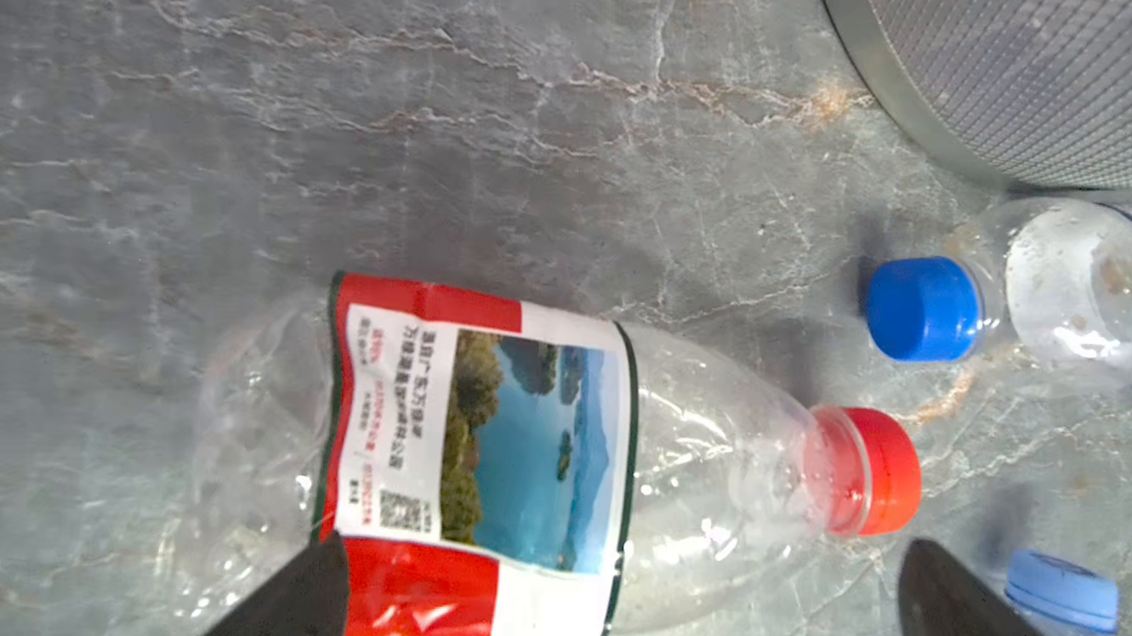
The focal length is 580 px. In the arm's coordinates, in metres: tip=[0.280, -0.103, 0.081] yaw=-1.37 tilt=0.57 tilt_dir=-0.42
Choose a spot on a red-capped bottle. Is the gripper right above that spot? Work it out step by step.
Red-capped bottle: pixel (532, 457)
Where the gripper would land: (564, 524)
Error right in the picture: about -0.006 m
Error up in the picture: about 0.014 m
Picture right, in the arm's axes = (cos(yaw), sin(yaw)) = (cos(-1.37), sin(-1.37)) = (0.199, -0.980)
Picture up, in the arm's axes = (-sin(yaw), cos(yaw)) = (0.980, 0.199)
Move = error right * picture right + error up * picture up = -0.006 * (0.199, -0.980) + 0.014 * (0.980, 0.199) = (0.013, 0.009) m
Goal = tip + move = (0.280, -0.103) + (0.013, 0.009) = (0.293, -0.094) m
Distance to move = sqrt(0.013^2 + 0.009^2) = 0.016 m
Lined up (within 0.02 m)? 0.016 < 0.02, so yes
